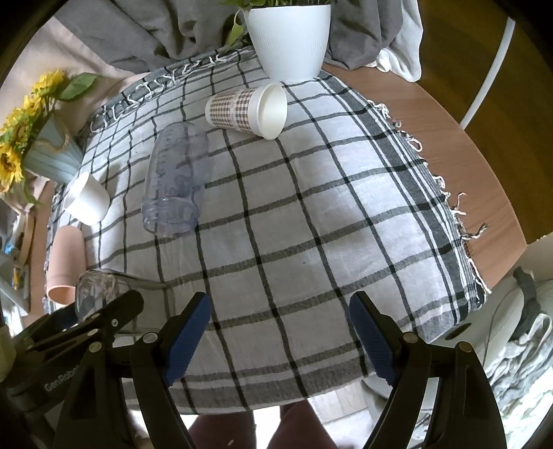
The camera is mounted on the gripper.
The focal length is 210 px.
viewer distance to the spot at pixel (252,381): 16.9 cm
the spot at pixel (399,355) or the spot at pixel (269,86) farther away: the spot at pixel (269,86)
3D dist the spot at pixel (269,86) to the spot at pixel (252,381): 32.0 cm
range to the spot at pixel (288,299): 19.3 cm
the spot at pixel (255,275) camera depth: 20.4 cm
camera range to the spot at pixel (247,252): 21.2 cm
